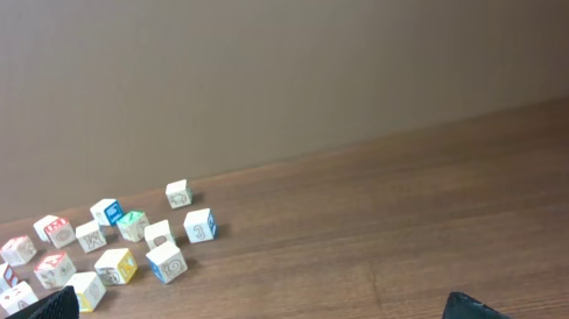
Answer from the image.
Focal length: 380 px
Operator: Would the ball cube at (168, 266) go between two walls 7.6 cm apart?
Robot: yes
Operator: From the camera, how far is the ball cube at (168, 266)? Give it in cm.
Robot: Looks like 40.7 cm.
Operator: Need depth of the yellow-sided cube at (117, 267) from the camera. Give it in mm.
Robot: 418 mm or so.
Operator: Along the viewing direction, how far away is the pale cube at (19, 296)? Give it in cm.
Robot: The depth is 40.6 cm.
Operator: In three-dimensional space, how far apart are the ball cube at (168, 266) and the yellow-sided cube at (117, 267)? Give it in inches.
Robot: approx 2.4 in
